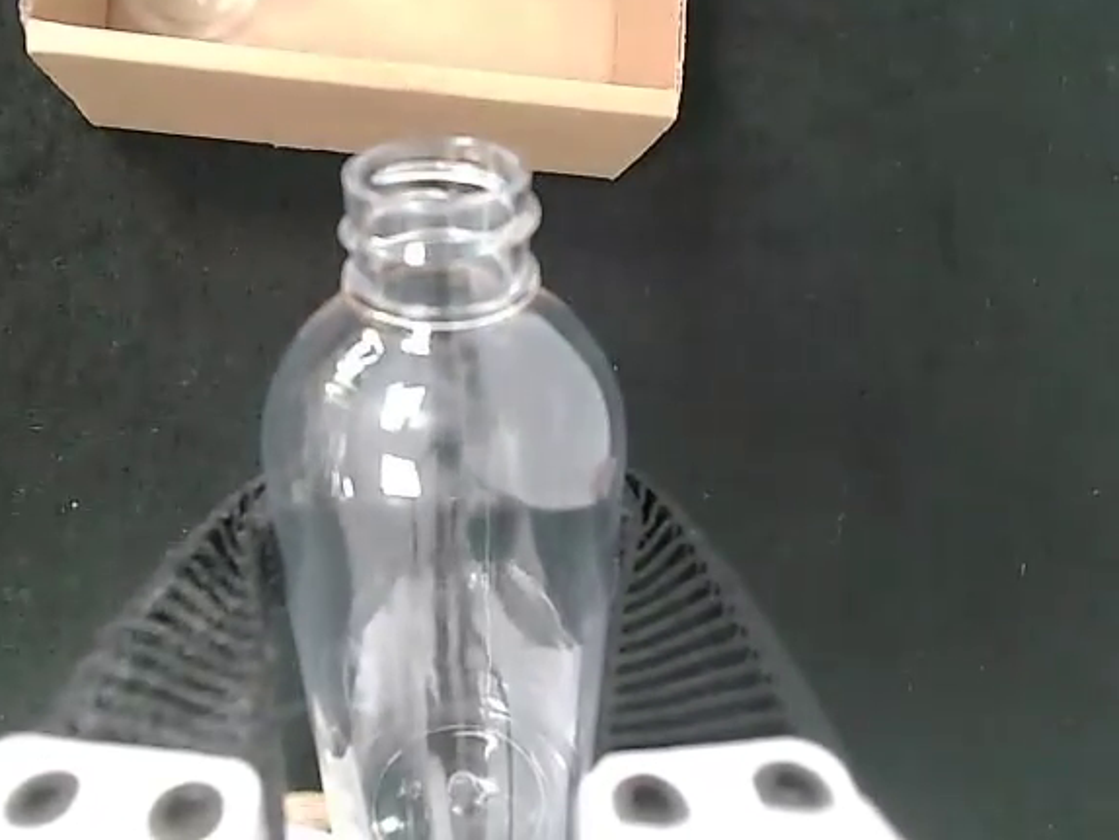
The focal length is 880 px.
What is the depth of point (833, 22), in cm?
27.5
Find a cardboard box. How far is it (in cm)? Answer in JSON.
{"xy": [338, 96], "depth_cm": 20.8}
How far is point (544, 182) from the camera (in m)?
0.262
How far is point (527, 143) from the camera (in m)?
0.236
